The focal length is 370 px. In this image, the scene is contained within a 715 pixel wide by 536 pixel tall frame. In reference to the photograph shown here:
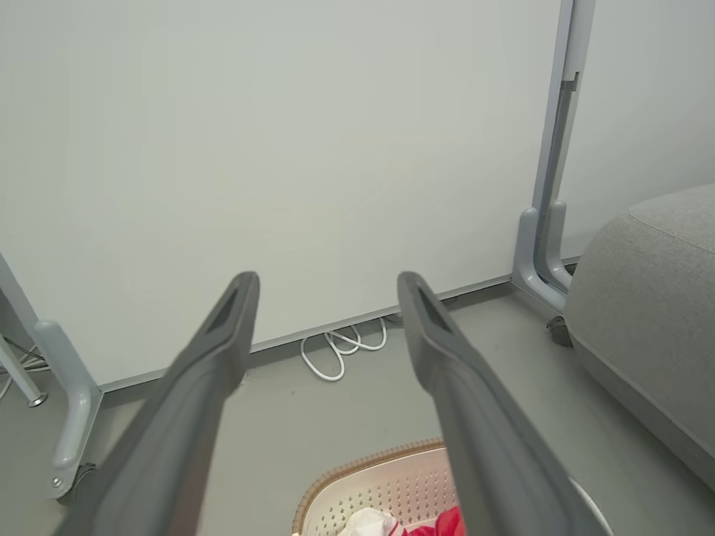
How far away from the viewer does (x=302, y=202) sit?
0.620m

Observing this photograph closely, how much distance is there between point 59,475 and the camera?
528 millimetres

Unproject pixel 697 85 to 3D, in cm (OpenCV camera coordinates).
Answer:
(73.3, -39.2, 77.0)

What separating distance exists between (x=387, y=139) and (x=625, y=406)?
1.871 ft

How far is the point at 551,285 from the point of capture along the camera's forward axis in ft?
2.869

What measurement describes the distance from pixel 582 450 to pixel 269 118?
713 mm

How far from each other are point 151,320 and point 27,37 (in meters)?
0.449

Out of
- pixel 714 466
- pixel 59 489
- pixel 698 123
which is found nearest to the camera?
pixel 714 466

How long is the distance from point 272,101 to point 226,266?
11.26 inches

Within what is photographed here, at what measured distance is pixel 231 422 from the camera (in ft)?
2.209

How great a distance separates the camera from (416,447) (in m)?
0.445

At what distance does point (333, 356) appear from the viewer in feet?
2.619

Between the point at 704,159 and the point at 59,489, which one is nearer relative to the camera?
the point at 59,489

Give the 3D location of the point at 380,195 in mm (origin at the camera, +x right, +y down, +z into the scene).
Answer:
(40, -133, 663)

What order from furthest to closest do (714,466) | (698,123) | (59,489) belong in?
(698,123) > (59,489) > (714,466)

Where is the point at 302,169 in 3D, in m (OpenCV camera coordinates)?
(-0.093, -0.164, 0.593)

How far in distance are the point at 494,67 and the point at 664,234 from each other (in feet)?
1.210

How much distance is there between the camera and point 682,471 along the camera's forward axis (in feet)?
1.772

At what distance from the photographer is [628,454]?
573 mm

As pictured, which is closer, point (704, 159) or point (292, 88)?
point (292, 88)

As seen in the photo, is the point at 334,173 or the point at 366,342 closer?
the point at 334,173

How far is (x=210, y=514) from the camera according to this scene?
523 mm

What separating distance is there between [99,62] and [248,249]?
0.335 meters
